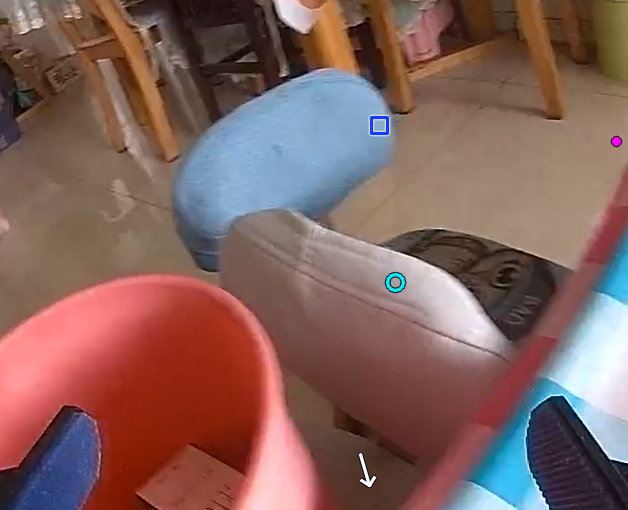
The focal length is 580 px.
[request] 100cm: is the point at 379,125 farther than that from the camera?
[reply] no
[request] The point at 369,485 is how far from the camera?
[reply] Looks like 48.5cm.
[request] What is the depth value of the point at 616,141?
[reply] Estimated at 111.2cm.
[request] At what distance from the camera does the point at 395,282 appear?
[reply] It's roughly 29.8cm from the lens.
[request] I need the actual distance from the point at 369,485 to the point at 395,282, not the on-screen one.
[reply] It comes to 26.8cm.
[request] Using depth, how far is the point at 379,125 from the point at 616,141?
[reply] The distance is about 78.1cm.
